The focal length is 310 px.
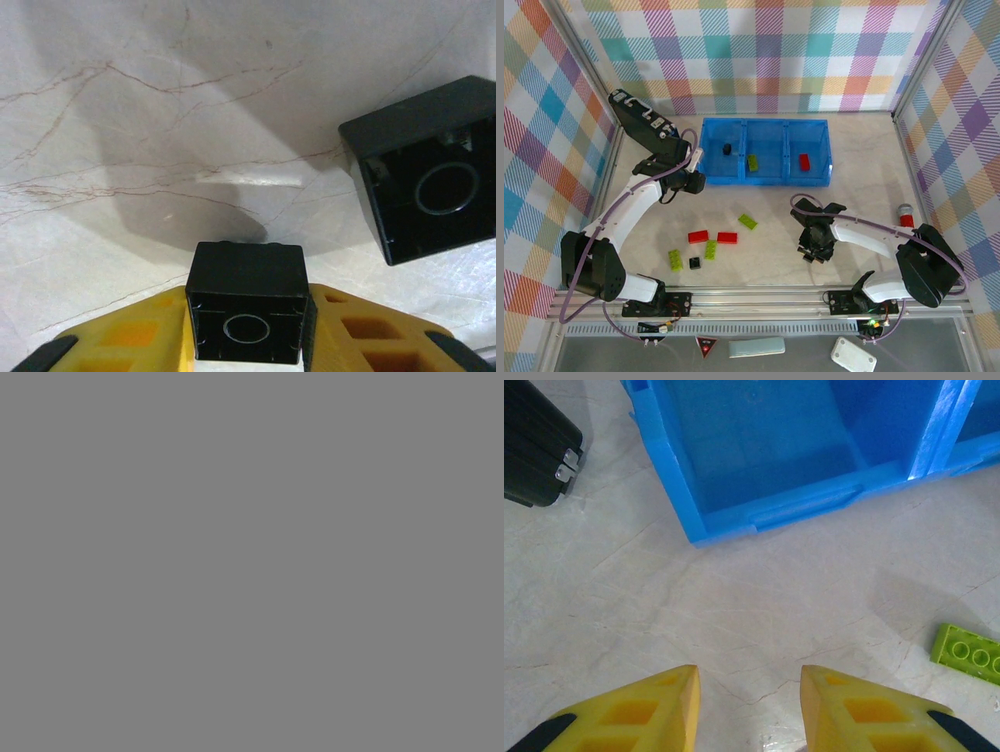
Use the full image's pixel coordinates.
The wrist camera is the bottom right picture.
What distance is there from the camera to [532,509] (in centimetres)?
24.0

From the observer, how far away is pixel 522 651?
23.1cm

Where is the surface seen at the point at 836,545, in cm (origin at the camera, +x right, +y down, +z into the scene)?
(7.1, -1.7, 24.1)

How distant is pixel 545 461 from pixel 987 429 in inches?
13.12

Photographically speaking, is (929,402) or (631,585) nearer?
(929,402)

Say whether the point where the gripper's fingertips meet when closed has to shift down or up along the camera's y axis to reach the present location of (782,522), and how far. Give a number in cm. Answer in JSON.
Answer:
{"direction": "up", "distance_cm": 6.5}

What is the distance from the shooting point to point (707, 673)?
0.233m

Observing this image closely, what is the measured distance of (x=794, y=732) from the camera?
0.755 ft

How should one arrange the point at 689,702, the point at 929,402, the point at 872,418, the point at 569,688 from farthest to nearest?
the point at 569,688 → the point at 872,418 → the point at 929,402 → the point at 689,702

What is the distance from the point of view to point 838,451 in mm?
243

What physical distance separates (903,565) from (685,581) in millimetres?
174

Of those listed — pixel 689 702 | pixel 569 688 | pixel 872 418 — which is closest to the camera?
pixel 689 702

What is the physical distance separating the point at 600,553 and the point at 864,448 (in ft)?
0.717

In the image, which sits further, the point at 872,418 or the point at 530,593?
the point at 530,593

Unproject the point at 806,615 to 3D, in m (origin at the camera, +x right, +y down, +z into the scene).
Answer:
(0.045, 0.037, 0.237)

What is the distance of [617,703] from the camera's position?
0.226ft

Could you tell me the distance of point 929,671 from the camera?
235 mm

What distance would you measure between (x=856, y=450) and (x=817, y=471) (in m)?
0.034

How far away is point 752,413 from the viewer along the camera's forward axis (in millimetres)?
246

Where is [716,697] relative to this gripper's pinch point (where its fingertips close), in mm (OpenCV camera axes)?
(-25, 65, 139)

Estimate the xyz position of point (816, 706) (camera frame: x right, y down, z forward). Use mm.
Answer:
(17, 35, 76)

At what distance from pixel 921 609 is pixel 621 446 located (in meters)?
0.273

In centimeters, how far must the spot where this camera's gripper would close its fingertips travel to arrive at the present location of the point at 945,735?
5.2

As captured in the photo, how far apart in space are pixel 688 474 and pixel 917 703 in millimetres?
167

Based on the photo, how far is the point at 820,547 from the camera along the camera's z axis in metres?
0.241

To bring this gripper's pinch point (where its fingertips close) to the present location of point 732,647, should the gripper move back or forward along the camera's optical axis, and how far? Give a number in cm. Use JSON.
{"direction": "forward", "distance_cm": 14.2}

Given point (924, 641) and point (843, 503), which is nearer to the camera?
point (843, 503)
